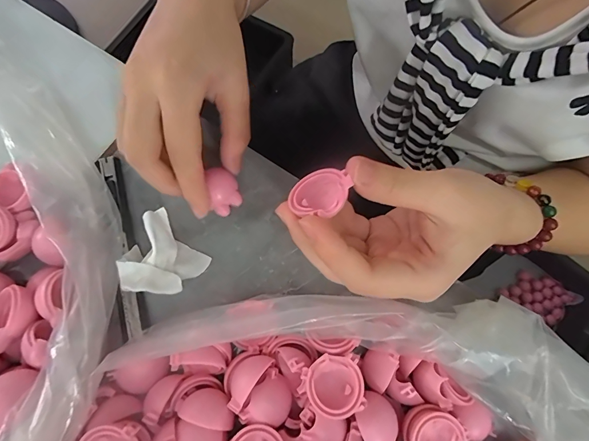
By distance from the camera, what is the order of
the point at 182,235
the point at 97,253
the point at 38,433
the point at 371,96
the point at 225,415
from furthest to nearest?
the point at 371,96
the point at 182,235
the point at 97,253
the point at 225,415
the point at 38,433

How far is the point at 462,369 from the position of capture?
0.18 m

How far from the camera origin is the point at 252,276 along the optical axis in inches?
8.94

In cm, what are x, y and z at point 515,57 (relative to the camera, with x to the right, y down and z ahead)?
(13.0, -9.6, 20.4)

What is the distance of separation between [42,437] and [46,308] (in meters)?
0.06

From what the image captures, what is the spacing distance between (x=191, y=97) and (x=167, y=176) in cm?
4.9

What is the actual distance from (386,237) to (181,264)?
5.10 inches

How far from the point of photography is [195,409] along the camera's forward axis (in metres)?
0.18

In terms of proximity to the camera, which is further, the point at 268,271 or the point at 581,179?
the point at 581,179

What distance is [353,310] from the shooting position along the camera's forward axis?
188 millimetres

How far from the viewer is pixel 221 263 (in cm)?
22.7

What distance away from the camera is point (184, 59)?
0.19 m

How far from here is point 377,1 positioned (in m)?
0.27

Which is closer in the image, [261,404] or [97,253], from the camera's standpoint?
[261,404]

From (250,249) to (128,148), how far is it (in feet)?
0.31

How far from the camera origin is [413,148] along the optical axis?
30.8 cm

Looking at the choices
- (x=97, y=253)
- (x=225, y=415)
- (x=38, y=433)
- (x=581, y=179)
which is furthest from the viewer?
(x=581, y=179)

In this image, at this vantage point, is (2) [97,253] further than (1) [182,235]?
No

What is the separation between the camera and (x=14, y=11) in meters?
0.26

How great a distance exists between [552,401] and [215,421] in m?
0.17

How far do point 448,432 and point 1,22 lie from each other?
40.5cm

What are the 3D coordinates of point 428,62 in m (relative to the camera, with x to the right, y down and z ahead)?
(0.093, -0.110, 0.240)

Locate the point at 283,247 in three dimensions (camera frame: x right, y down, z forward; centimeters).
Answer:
(-0.7, 1.8, 23.3)
